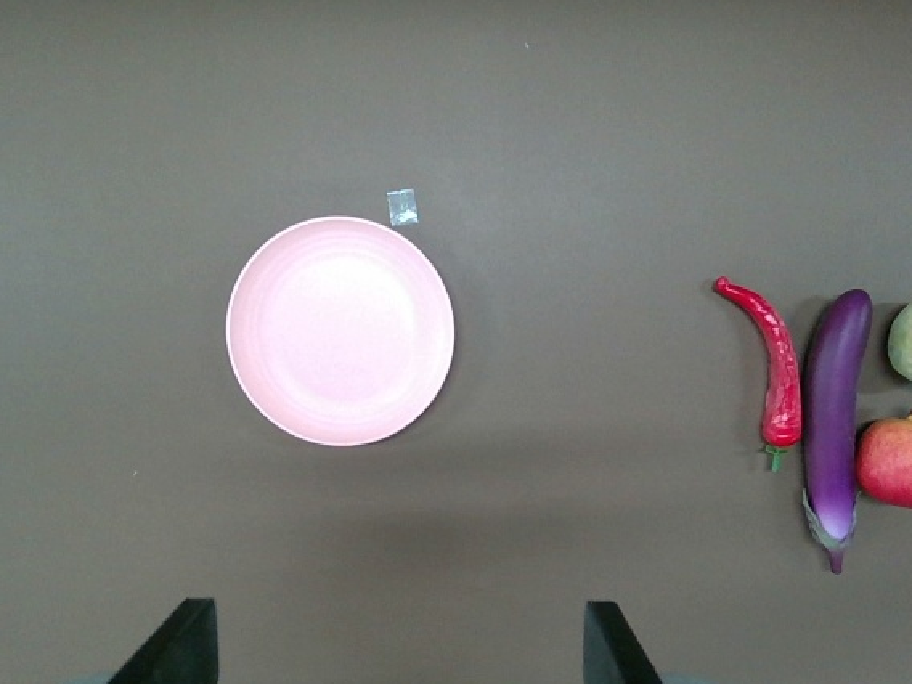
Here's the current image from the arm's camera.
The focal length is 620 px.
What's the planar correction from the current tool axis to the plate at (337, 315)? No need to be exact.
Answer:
Left: 8cm and up: 8cm
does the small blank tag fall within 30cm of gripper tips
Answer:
No
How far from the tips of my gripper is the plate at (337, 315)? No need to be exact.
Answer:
41cm
